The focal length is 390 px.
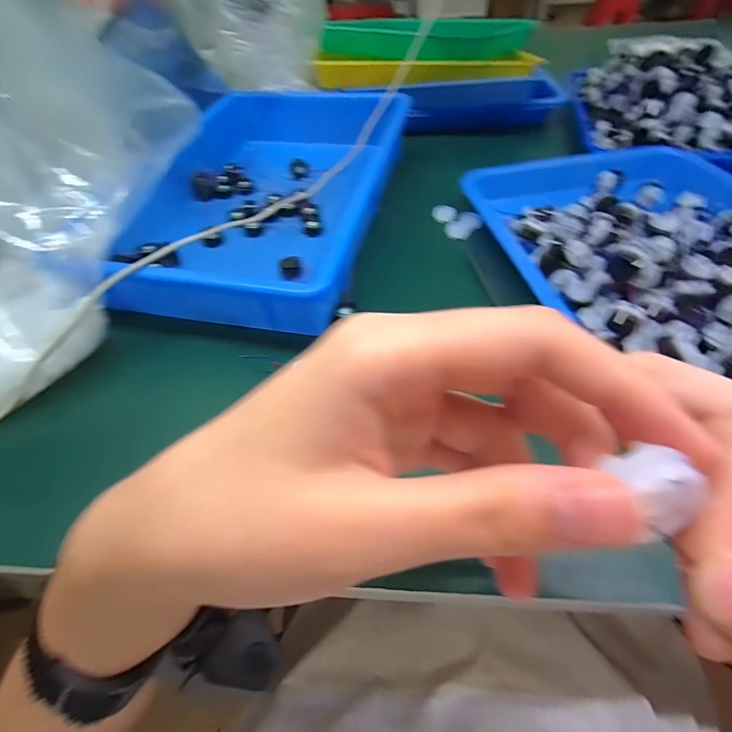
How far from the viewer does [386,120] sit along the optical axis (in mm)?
460

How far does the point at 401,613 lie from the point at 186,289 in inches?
13.62

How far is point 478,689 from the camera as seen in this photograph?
28.1 cm

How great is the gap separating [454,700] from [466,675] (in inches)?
0.82

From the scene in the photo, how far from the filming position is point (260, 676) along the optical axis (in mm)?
169

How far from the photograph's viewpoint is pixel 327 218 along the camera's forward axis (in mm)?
417

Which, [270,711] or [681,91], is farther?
[681,91]

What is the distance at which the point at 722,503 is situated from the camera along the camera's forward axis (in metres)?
0.08

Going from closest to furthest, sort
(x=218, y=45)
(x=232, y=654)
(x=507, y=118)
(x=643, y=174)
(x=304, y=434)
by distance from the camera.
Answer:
(x=304, y=434)
(x=232, y=654)
(x=643, y=174)
(x=218, y=45)
(x=507, y=118)

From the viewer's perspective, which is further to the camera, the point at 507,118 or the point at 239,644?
the point at 507,118

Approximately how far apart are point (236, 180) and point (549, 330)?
485 mm

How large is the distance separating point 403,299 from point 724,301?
23.2cm

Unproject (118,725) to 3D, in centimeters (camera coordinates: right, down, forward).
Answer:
(-13.5, 19.6, 21.4)

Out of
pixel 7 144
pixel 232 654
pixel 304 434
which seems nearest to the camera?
pixel 304 434

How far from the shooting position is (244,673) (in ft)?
0.55

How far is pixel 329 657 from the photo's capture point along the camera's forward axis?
311 millimetres

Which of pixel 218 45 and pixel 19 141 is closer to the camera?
pixel 19 141

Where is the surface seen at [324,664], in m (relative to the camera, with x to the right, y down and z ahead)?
(-0.033, 0.235, 0.309)

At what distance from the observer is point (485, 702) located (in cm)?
27.2

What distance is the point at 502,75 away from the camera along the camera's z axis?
0.55 m

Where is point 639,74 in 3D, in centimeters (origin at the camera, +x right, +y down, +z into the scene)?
(34.2, -36.7, 48.9)

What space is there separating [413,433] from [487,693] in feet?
0.90

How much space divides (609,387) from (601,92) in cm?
64.6
